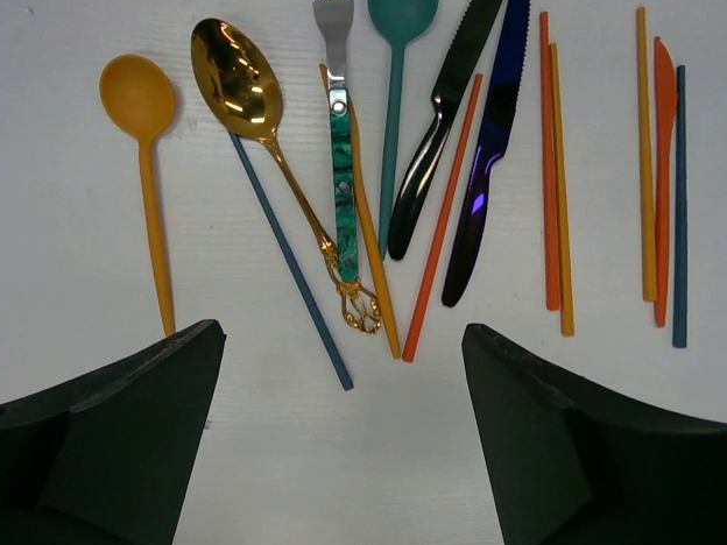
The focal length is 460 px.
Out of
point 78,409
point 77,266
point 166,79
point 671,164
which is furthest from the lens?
point 671,164

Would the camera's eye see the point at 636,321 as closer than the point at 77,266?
No

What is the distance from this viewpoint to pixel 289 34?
0.272 metres

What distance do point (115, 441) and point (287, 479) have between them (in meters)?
0.246

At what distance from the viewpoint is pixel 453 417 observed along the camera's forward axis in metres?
0.310

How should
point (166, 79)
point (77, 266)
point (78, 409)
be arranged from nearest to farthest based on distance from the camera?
1. point (78, 409)
2. point (166, 79)
3. point (77, 266)

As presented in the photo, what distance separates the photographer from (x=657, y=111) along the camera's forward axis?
0.964 ft

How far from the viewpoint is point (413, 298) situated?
298mm

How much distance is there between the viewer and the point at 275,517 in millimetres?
309

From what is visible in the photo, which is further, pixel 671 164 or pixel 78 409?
pixel 671 164

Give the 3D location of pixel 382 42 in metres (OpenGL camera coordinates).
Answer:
(0.012, 0.139, -0.277)

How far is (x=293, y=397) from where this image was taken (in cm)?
30.0

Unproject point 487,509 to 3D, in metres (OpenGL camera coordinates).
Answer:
(0.089, -0.169, -0.320)

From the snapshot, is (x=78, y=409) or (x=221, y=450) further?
(x=221, y=450)

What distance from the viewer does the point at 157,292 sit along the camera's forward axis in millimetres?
282

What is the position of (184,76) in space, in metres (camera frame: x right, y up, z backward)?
(-0.107, 0.117, -0.270)

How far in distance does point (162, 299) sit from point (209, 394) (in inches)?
6.48

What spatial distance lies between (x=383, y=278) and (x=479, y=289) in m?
0.064

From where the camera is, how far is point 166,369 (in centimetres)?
10.8

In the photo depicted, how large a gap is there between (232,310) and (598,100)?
269 millimetres

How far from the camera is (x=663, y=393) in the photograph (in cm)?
31.9

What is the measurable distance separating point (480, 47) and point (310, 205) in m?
0.141

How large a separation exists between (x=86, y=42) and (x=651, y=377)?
42.3cm
